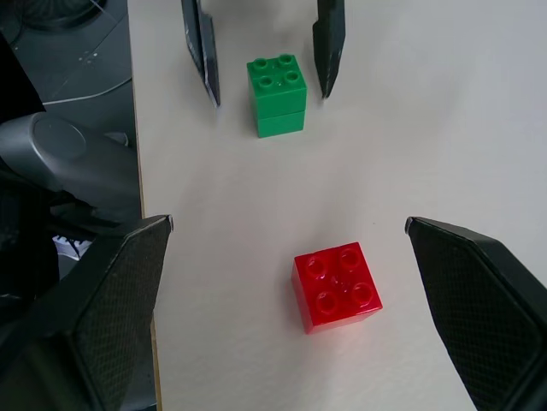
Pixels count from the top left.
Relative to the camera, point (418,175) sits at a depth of 0.206 m.
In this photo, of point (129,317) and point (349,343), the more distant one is point (349,343).
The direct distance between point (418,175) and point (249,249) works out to 0.113 m.
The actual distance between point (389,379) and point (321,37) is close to 0.196 m.
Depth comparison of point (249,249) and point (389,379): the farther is point (249,249).
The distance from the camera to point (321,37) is 0.210 m.
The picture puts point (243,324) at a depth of 0.169 m.
